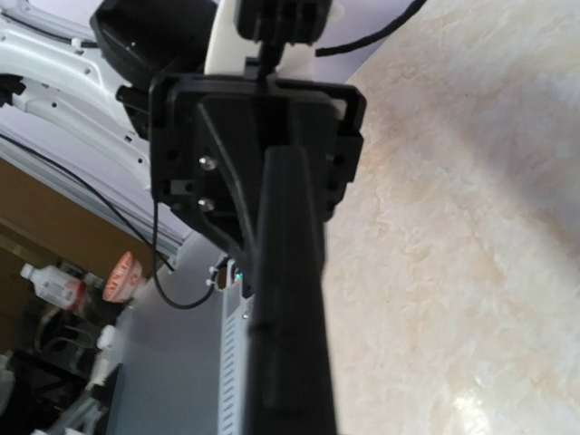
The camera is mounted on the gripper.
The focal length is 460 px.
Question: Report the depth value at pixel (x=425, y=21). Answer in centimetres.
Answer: 56.8

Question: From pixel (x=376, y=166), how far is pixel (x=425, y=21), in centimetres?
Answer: 23.9

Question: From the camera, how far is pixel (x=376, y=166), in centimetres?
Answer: 48.2

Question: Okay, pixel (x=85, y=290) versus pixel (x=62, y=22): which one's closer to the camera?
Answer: pixel (x=62, y=22)

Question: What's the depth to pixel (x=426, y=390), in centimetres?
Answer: 28.7

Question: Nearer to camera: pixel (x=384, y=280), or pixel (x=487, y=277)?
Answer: pixel (x=487, y=277)

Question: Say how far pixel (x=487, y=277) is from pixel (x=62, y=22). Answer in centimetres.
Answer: 38.3

